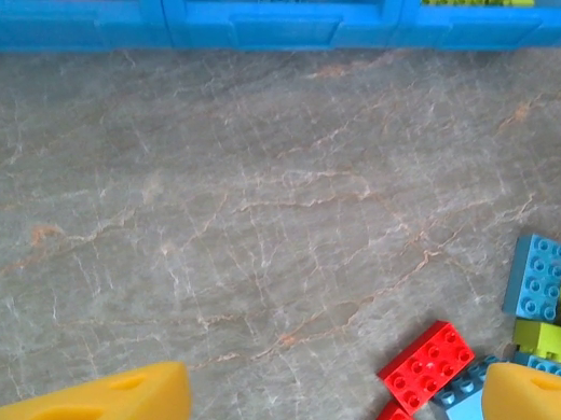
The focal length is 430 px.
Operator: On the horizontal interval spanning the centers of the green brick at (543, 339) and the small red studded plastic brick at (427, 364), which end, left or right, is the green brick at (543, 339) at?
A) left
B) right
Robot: B
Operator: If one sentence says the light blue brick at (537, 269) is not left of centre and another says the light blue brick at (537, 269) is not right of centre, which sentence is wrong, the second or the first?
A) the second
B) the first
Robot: A
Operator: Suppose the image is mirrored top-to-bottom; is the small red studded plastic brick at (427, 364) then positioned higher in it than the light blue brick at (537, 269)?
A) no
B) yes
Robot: B
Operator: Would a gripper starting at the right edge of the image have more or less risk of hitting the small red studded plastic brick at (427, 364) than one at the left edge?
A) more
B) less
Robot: A
